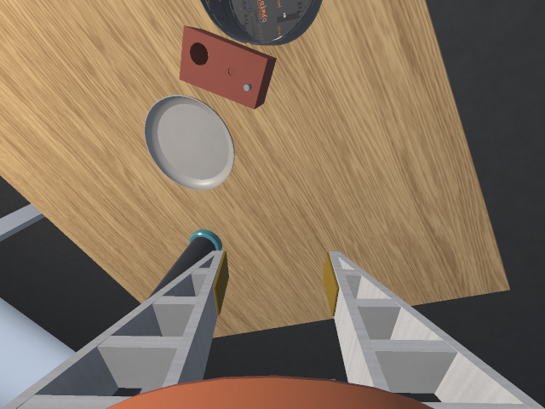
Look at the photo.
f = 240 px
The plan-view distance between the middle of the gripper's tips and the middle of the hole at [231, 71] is 15.4 cm.
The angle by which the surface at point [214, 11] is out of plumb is 0°.
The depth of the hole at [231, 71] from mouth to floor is 0.3 cm.
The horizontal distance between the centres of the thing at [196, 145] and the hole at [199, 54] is 18.3 cm.
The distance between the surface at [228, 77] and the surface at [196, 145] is 18.6 cm.
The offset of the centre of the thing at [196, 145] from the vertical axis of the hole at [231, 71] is 19.1 cm.
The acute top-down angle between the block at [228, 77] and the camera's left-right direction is 18°.
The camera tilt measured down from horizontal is 56°.
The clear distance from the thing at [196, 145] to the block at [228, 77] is 3.3 cm.
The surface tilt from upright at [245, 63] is 90°.
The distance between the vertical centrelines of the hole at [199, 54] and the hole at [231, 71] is 5.7 cm.
